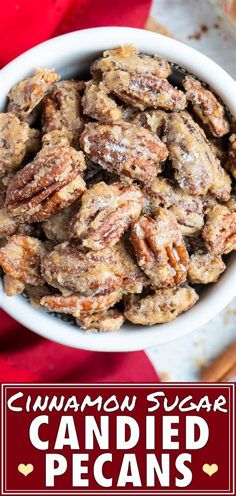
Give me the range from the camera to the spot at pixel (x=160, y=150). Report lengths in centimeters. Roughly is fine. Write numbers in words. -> twenty-nine centimetres
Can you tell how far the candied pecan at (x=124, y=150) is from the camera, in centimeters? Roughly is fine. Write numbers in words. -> twenty-nine centimetres
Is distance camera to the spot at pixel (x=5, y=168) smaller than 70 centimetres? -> yes
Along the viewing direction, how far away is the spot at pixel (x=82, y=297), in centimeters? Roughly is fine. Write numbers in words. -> thirty-one centimetres
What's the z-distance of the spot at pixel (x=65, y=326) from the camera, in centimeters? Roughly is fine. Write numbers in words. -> thirty-three centimetres
